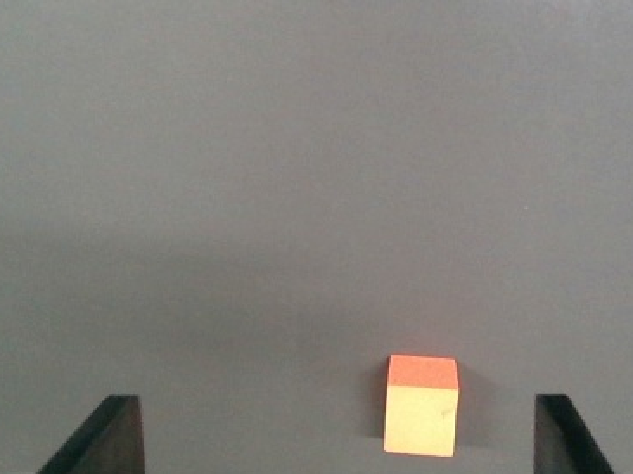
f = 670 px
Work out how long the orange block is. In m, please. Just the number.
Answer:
0.085
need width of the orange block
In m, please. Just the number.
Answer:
0.059
